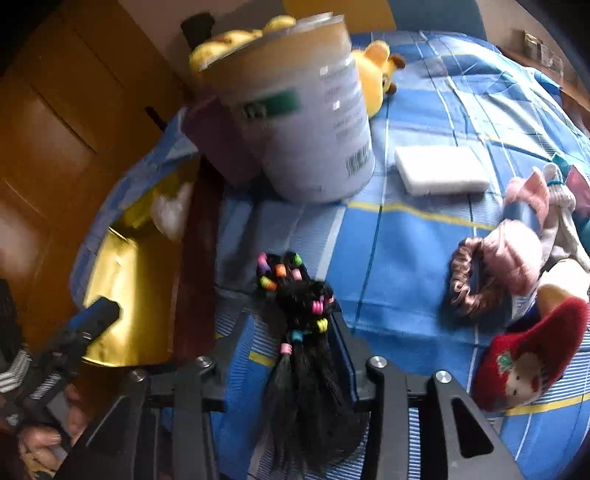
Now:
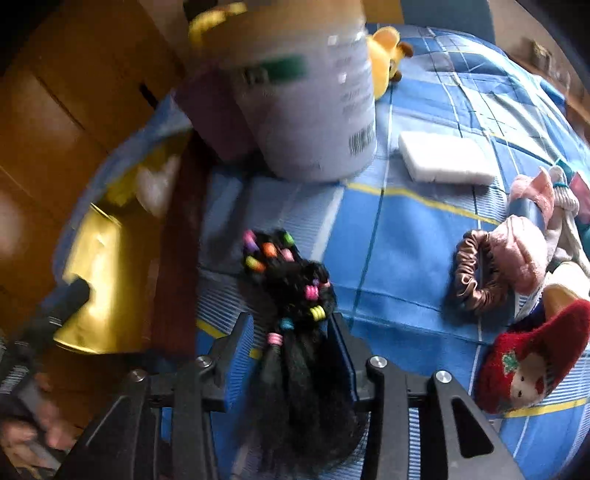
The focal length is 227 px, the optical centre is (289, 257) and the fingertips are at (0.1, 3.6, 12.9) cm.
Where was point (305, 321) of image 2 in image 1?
[313, 334]
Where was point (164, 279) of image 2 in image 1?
[183, 298]
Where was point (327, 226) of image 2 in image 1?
[330, 246]
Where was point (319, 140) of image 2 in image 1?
[317, 167]
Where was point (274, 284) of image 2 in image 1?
[285, 300]
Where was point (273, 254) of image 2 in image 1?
[283, 273]
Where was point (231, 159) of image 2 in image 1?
[239, 183]
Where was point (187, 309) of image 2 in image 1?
[207, 326]
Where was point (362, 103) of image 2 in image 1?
[354, 127]
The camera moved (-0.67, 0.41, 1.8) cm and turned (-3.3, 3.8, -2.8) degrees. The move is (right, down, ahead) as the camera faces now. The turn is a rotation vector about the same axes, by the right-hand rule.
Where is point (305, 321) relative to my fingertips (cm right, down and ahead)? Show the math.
Same point in image 1: (313, 334)
Lens distortion: too large to triangulate
Estimated depth ≈ 12.3 cm
Right of the camera = (x - centre x) * depth / focal length = (305 - 289) * 12.3 / 227 = 0.9 cm
Down from the camera = (y - centre y) * depth / focal length = (321 - 257) * 12.3 / 227 = 3.5 cm
From the fingertips = (right, down, depth) - fingertips = (0.9, 3.5, 12.3) - (0.1, 3.6, 12.9) = (0.8, -0.1, -0.6) cm
Between the fingers? yes
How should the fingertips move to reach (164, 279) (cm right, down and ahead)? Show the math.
Same point in image 1: (183, 298)
Lens distortion: too large to triangulate
Estimated depth ≈ 14.9 cm
Right of the camera ≈ -9.2 cm
Down from the camera ≈ 1.6 cm
From the fingertips = (right, down, depth) - fingertips = (-9.2, 1.6, 14.9) - (0.1, 3.6, 12.9) = (-9.3, -2.0, 2.0) cm
Between the fingers? no
